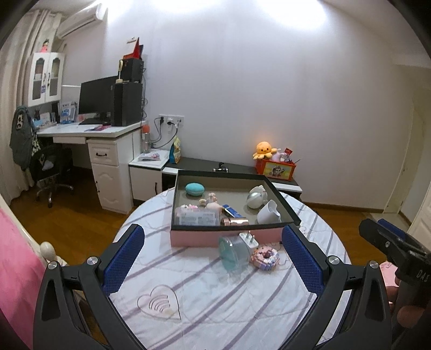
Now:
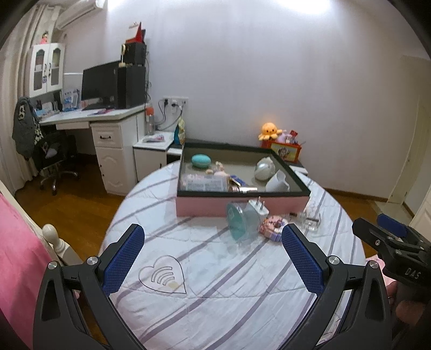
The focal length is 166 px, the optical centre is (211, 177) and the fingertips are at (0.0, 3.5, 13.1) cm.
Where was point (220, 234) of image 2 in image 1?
[212, 264]
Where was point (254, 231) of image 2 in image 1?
[244, 262]
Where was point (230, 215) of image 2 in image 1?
[221, 248]
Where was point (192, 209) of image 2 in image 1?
[185, 241]
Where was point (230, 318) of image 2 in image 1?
[220, 341]
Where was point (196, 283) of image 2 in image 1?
[189, 310]
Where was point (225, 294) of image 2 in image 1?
[216, 320]
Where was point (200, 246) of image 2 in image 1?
[193, 276]
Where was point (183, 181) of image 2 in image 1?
[177, 212]
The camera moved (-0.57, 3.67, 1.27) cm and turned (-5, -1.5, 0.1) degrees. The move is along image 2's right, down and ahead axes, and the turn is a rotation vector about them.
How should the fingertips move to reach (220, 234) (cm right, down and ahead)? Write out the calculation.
Match in image 1: (212, 264)
Lens distortion: too large to triangulate
Estimated depth ≈ 26.8 cm
Right of the camera ≈ 1.5 cm
Down from the camera ≈ 9.6 cm
From the fingertips = (right, down, depth) − fingertips = (1.5, 9.6, 26.8) − (0.0, 3.5, 13.1) = (1.5, 6.1, 13.7) cm
Between the fingers? no
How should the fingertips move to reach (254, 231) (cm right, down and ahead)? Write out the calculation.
Match in image 1: (244, 262)
Lens distortion: too large to triangulate
Estimated depth ≈ 26.7 cm
Right of the camera ≈ 7.4 cm
Down from the camera ≈ 9.2 cm
From the fingertips = (right, down, depth) − fingertips = (7.4, 9.2, 26.7) − (0.0, 3.5, 13.1) = (7.4, 5.7, 13.6) cm
Between the fingers? no
